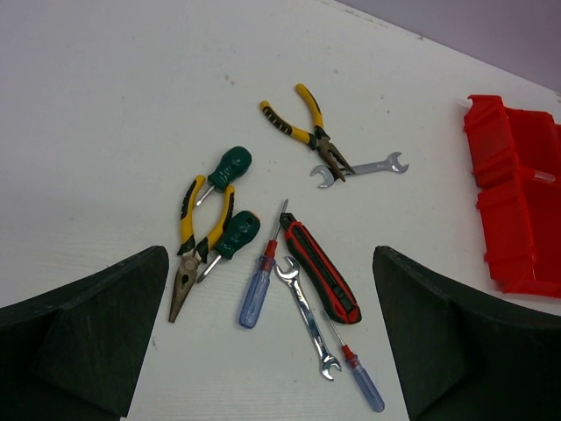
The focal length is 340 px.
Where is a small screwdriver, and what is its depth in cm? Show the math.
Position in the image: (254, 300)
Endpoints: (245, 326), (279, 223)
Size in the image = √((279 - 245)² + (326 - 223)²) = 108 px
Physical size ≈ 12.7 cm
Distance from the camera = focal length · physical size / size in the image = 340 · 12.7 / 108 = 40.0 cm
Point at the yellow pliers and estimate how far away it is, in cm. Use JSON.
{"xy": [318, 140], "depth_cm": 47.3}
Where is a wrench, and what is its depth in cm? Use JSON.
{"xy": [291, 278], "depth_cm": 40.6}
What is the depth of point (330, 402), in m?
0.382
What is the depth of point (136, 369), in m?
0.119
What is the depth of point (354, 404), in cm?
39.1
